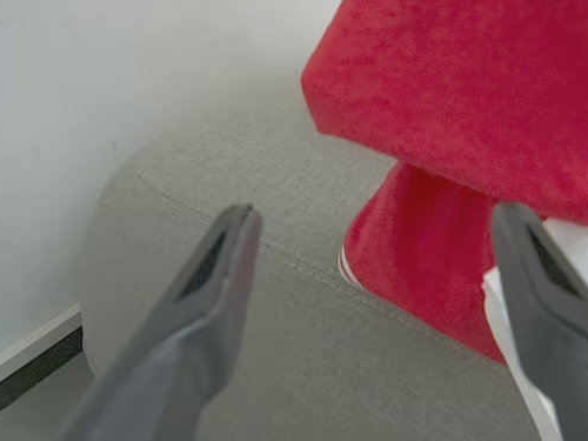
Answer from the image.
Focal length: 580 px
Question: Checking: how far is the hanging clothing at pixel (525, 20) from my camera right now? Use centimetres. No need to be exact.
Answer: Looks like 22cm.

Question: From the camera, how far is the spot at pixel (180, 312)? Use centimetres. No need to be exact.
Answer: That's 9cm.

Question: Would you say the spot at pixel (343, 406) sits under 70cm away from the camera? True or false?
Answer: true

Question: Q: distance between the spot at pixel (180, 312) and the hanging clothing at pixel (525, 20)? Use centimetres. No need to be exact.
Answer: 20cm

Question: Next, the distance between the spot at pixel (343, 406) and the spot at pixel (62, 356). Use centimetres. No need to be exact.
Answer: Close to 43cm.

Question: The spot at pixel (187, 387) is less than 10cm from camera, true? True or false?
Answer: true

